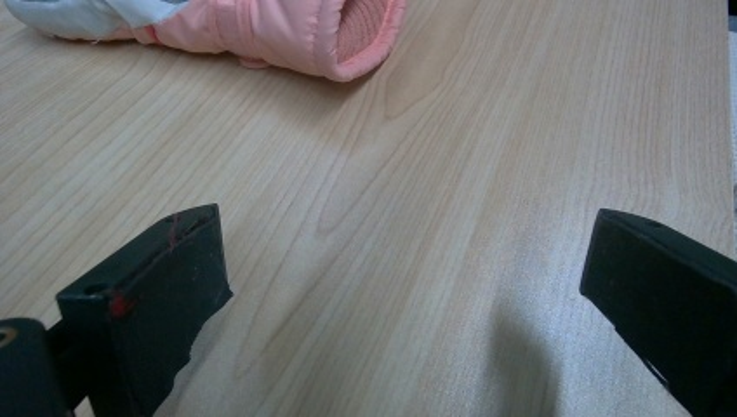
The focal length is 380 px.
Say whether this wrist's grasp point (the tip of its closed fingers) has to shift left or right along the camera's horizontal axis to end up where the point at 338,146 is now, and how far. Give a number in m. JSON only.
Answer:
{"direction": "left", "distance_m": 0.022}

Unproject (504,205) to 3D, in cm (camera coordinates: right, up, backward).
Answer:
(4.8, 0.1, -13.3)

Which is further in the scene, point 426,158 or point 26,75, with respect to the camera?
point 26,75

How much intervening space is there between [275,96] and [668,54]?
180 millimetres

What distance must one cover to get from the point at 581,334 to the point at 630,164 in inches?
2.82

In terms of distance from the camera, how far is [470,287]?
11.8cm

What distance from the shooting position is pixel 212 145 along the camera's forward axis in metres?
0.153

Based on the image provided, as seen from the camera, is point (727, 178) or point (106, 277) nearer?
point (106, 277)

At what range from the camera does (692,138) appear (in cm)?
14.6

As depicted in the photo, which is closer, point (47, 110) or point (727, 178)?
point (727, 178)

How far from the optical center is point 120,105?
16.8cm

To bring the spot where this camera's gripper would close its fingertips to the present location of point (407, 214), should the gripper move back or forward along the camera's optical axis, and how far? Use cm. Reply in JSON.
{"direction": "forward", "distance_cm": 1.9}

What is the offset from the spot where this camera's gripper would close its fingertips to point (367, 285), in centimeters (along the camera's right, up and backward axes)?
(-1.0, -1.7, -0.6)

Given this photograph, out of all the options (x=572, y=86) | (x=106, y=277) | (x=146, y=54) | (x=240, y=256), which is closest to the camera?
(x=106, y=277)

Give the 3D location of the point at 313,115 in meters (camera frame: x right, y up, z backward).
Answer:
(-0.023, 0.040, -0.160)

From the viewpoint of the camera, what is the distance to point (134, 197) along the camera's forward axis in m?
0.141

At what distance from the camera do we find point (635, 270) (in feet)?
0.241

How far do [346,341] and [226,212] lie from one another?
6.3 centimetres

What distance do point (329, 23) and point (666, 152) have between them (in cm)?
13.5

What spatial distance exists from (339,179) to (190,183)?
0.057m

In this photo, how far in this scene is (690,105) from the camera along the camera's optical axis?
155 mm

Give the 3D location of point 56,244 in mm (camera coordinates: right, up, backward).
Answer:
(-110, -12, -131)

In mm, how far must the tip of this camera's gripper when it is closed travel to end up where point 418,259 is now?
15

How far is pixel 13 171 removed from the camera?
5.89 inches

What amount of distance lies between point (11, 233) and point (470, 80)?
188 mm

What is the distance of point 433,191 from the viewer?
0.137 metres

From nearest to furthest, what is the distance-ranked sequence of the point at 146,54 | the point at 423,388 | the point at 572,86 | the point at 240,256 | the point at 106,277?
the point at 106,277
the point at 423,388
the point at 240,256
the point at 572,86
the point at 146,54
